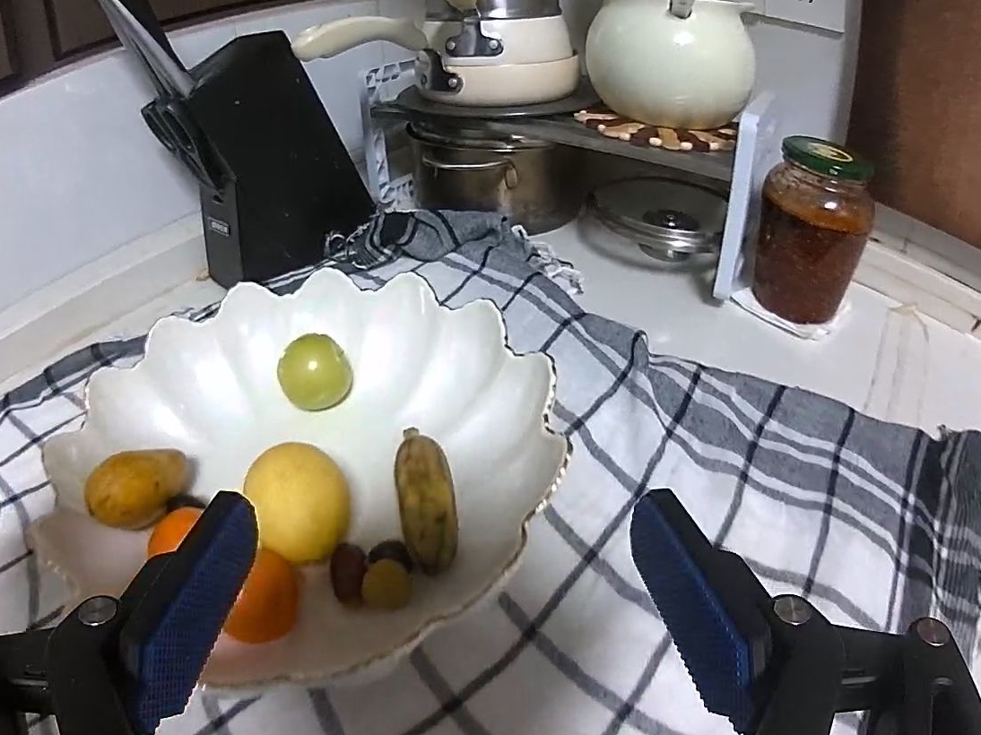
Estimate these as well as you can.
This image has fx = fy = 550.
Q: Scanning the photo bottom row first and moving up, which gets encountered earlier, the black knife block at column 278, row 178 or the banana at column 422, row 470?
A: The banana
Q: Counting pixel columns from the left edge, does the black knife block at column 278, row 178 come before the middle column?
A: Yes
